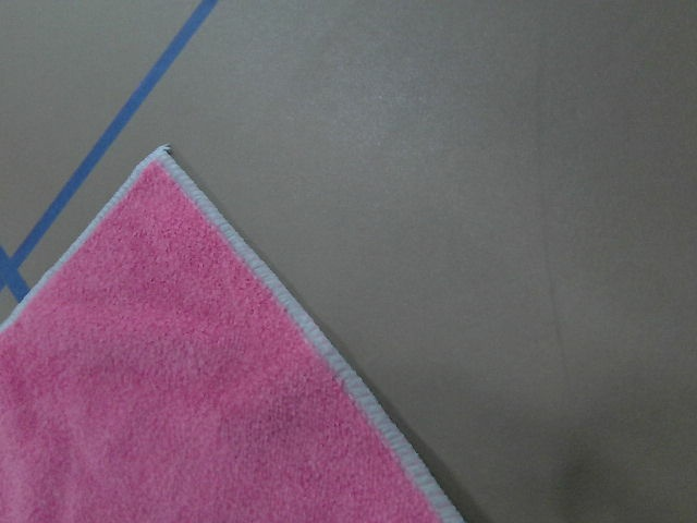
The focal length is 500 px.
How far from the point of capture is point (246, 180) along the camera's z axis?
230 mm

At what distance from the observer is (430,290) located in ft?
0.611

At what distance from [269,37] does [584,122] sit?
0.151 meters

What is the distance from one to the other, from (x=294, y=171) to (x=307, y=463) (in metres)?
0.119

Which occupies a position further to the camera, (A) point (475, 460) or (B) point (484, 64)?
(B) point (484, 64)

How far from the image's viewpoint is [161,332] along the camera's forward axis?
21.9cm

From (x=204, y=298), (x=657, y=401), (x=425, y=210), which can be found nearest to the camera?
(x=657, y=401)

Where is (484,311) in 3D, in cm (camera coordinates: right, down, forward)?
(4.8, 1.8, 17.7)

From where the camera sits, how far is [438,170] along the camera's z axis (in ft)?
0.643

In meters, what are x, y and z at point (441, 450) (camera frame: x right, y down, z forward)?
(0.032, 0.065, 0.172)

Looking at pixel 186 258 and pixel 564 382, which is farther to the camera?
pixel 186 258

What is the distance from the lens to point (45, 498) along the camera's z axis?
0.736ft

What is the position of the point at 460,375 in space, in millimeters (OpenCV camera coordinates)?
(39, 40, 175)

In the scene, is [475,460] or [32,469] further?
[32,469]

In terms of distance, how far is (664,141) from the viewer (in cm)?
16.8

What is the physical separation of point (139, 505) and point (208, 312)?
8.2 cm

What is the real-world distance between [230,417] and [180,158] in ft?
0.423

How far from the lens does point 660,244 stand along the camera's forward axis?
0.530 ft

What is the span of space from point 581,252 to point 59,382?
23.4 centimetres

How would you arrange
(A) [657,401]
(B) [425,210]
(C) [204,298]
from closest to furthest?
(A) [657,401] → (B) [425,210] → (C) [204,298]

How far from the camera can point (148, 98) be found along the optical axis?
267 mm

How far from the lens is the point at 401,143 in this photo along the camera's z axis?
0.204 meters

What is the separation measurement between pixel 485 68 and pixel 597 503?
0.158m
